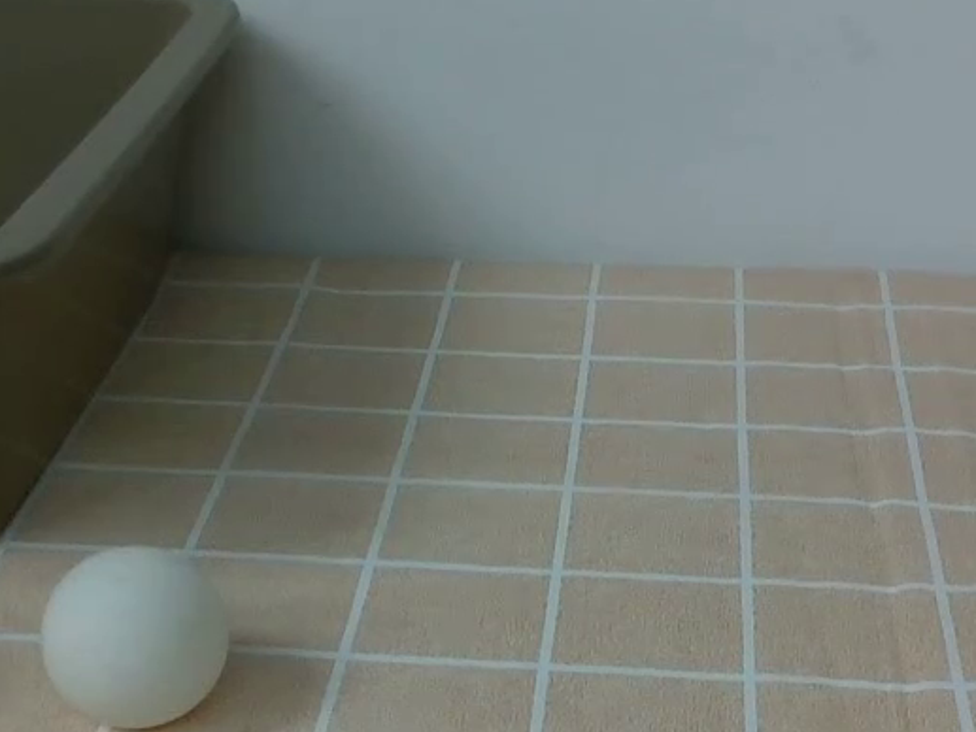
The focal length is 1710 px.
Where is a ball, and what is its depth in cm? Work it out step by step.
Position in the image: (134, 632)
Edges: (70, 702), (199, 572)
Size in the image = sqrt((199 - 70)^2 + (702 - 572)^2) = 183 px
Real size: about 3.9 cm
Depth = focal length * real size / size in the image = 1710 * 3.9 / 183 = 36.4 cm
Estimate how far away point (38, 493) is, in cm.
46.7
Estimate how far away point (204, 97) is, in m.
0.577
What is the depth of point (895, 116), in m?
0.563
